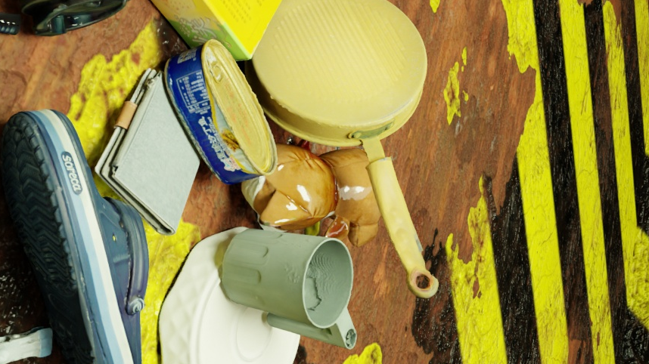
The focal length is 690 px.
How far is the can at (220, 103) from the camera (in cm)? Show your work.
Edges: (188, 49), (255, 177)
Physical size ~ 14.2 cm
Size in pixels = sqrt((255 - 188)**2 + (177 - 49)**2) = 144 px
Distance = focal length * physical size / size in pixels = 690 * 14.2 / 144 = 68.0 cm
